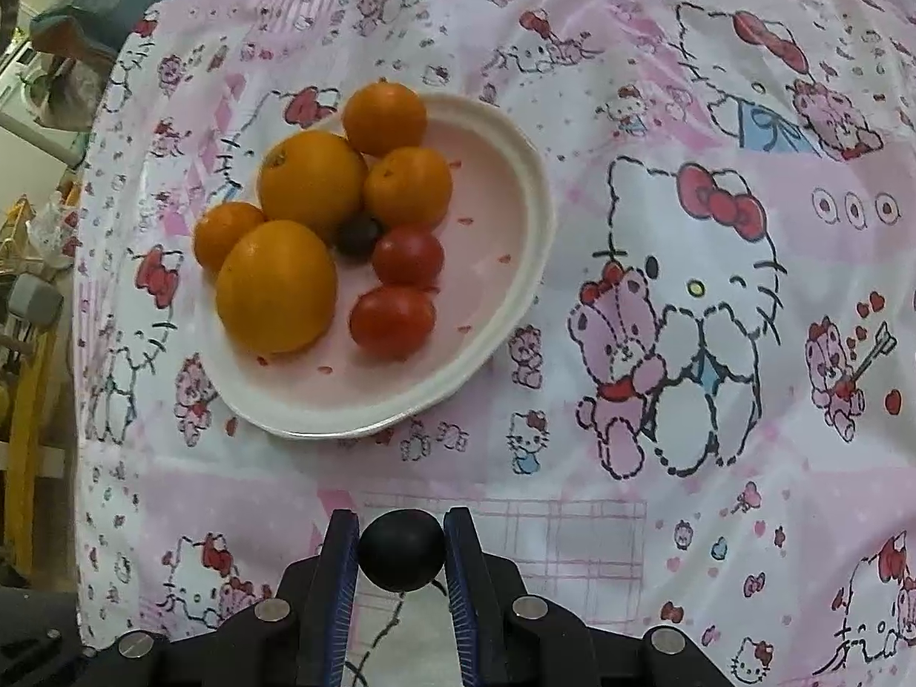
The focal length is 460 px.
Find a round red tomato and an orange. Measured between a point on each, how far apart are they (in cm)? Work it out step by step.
Round red tomato: pixel (391, 320), depth ≈ 18.7 cm
Orange: pixel (277, 280), depth ≈ 19.2 cm
Offset across the image ≈ 5.5 cm
Depth offset = 19.2 − 18.7 = 0.5 cm
Distance = √(offset across the image² + depth offset²) = √(5.5² + 0.5²) = 5.5 cm
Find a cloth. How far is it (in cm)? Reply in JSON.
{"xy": [775, 471], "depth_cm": 12.8}
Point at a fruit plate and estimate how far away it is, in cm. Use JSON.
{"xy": [326, 391], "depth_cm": 21.2}
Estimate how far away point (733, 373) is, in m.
0.138
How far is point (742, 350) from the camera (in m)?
0.136
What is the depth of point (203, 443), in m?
0.239
